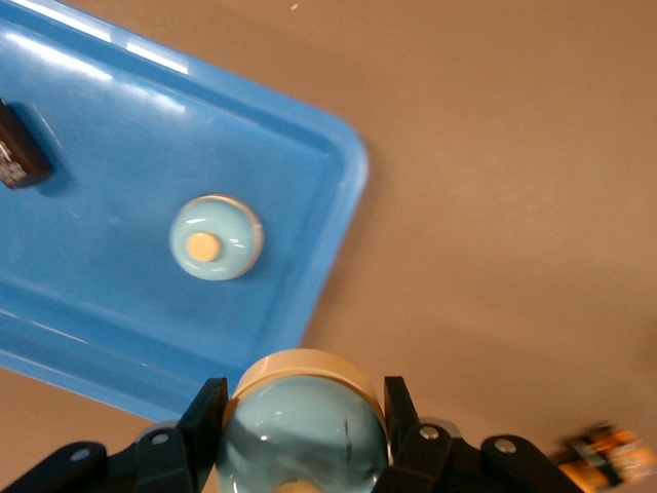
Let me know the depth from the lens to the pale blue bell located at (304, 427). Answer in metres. Estimated at 0.122m.
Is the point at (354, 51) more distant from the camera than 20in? no
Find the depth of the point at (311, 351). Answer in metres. Estimated at 0.151m.
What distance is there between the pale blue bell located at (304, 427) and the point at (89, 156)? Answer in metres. Somewhere around 0.275m.
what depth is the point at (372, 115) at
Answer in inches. Maybe 11.4in.
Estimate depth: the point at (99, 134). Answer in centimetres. 29.2cm from the camera.
